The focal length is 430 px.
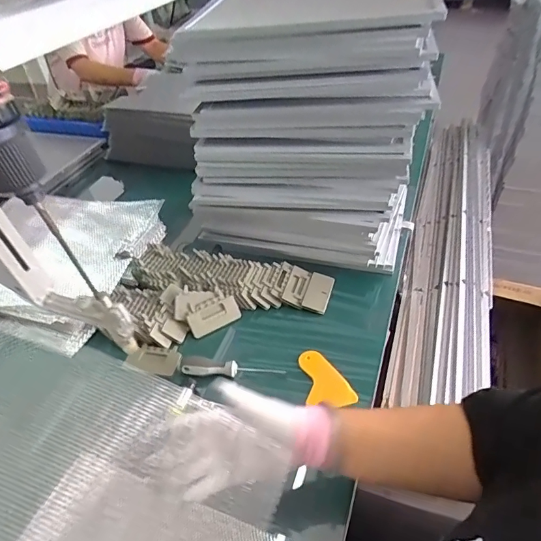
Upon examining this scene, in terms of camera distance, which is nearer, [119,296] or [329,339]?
[119,296]

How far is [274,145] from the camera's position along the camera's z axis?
66.3 cm

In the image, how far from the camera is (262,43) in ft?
1.827

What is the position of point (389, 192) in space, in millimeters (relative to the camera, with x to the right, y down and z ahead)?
(184, -121, 662)

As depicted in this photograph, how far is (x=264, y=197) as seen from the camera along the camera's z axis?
0.707 m

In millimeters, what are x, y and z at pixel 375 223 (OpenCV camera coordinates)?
(167, -75, 679)

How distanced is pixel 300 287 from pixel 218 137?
282 millimetres

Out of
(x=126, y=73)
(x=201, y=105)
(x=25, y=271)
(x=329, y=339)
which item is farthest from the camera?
(x=126, y=73)

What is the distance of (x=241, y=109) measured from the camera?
24.96 inches

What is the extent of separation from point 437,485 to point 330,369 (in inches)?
8.54

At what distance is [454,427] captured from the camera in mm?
455

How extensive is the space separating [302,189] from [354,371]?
48.2 cm

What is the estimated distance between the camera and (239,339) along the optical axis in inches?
39.16

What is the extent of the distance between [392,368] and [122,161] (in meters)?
0.913

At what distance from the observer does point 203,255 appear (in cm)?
78.6

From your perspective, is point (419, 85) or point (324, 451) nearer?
point (324, 451)

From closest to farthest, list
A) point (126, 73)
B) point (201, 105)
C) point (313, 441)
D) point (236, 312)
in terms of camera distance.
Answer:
point (313, 441) < point (201, 105) < point (236, 312) < point (126, 73)

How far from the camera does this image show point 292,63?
56.9 cm

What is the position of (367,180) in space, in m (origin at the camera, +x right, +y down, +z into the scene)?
(0.148, -0.137, 0.654)

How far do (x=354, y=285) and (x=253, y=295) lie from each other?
0.642ft

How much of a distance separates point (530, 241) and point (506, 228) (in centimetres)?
10.6

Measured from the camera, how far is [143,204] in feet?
2.700

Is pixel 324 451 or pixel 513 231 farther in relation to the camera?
pixel 513 231
